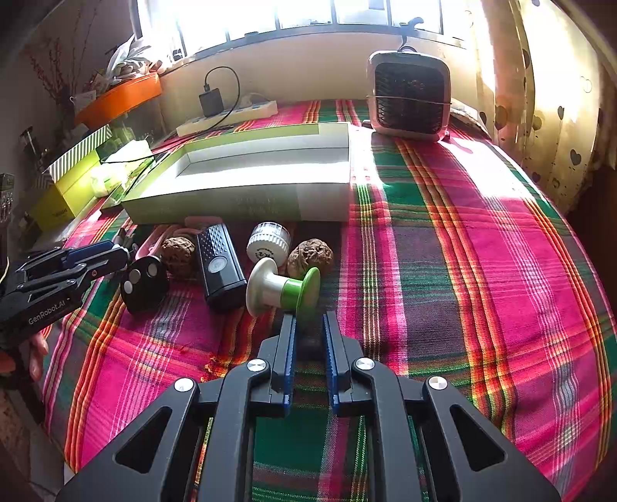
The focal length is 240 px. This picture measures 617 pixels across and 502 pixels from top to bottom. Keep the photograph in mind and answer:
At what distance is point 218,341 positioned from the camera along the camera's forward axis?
0.13m

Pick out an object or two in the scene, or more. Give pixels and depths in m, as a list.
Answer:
- black ribbed block [219,266]: 0.138 m

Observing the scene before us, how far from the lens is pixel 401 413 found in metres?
0.05

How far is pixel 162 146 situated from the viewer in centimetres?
45.9

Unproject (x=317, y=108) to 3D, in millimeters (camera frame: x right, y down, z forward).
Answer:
(24, -335, 454)

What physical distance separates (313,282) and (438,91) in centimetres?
30.0

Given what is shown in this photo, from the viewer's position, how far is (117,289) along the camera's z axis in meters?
0.17

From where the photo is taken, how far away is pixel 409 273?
0.478 ft

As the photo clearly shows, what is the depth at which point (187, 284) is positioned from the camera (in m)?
0.16

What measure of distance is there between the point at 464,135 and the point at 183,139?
1.964ft

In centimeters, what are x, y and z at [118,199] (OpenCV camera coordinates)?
(-32.2, -10.2, 30.2)

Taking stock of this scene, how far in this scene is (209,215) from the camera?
19.5 centimetres

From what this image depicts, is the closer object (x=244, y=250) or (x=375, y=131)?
(x=244, y=250)

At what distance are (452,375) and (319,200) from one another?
0.14 m

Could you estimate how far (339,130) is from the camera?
0.836 feet

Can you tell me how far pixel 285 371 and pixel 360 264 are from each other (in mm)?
96

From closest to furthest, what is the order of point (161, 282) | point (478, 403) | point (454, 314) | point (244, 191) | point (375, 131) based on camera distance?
point (478, 403), point (454, 314), point (161, 282), point (244, 191), point (375, 131)

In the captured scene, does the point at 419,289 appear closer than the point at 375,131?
Yes
